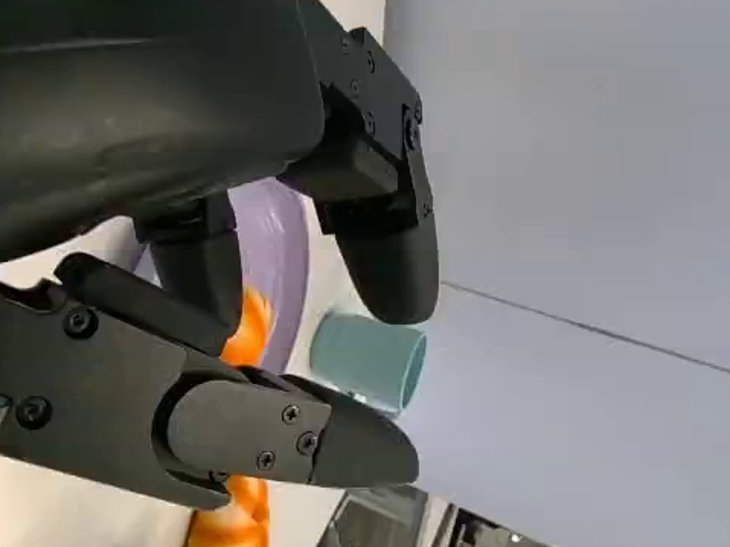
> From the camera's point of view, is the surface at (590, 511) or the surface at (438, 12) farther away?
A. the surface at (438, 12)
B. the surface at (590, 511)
B
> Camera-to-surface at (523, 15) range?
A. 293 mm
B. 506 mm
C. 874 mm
B
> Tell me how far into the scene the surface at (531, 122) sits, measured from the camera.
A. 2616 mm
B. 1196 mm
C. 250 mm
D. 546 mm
D
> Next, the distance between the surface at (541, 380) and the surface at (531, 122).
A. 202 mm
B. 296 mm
B
